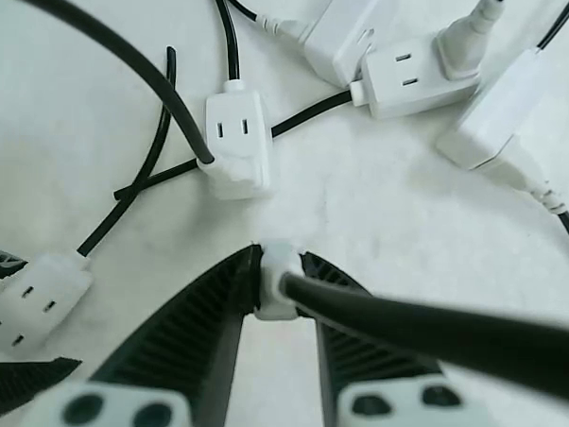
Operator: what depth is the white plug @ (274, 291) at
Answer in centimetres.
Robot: 12.3 centimetres
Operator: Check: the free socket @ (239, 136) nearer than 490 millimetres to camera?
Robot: Yes
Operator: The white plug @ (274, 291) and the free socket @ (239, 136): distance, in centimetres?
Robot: 9.5 centimetres
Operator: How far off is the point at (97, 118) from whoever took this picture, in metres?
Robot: 0.239 metres
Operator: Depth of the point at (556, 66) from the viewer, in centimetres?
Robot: 20.3 centimetres
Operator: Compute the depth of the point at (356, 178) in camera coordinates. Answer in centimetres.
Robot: 21.0 centimetres
